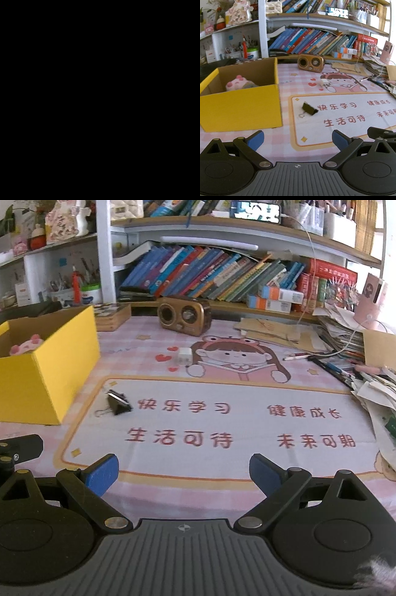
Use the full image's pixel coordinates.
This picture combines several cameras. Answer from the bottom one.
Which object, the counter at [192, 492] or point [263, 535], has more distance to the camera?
The counter at [192, 492]
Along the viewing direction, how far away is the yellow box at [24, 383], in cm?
23.2 cm
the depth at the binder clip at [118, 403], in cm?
30.4 cm
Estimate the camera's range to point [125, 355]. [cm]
45.5 cm
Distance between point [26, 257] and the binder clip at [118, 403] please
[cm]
86.2 cm
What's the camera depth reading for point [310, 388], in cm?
39.3 cm
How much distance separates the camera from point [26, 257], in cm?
58.6 cm
